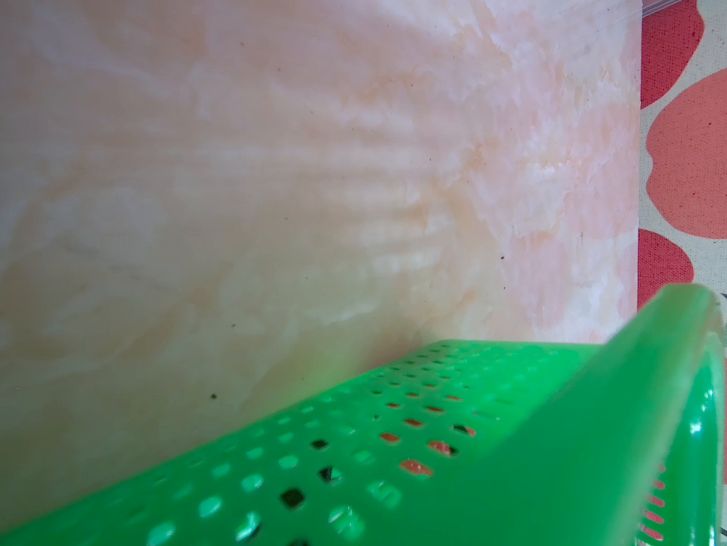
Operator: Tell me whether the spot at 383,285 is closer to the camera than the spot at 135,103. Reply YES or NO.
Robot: NO
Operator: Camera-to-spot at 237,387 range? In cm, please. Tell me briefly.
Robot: 10.2 cm.
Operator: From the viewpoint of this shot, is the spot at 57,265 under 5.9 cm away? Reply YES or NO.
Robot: NO
